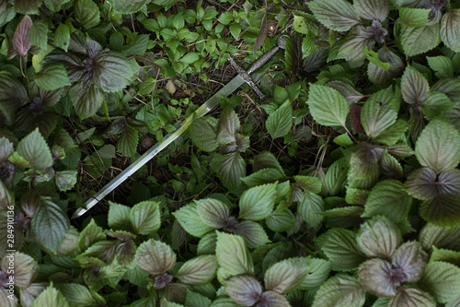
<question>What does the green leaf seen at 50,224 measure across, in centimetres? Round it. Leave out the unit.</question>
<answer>4</answer>
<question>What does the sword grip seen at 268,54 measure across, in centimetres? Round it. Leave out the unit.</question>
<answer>1</answer>
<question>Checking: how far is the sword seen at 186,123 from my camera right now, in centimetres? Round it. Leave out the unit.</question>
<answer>68</answer>
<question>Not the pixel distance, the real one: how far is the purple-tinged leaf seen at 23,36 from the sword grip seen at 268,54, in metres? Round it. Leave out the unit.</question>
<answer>0.31</answer>
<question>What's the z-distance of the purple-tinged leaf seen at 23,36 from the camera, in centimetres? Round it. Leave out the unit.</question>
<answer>55</answer>
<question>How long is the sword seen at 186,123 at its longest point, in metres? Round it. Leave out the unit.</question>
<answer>0.39</answer>
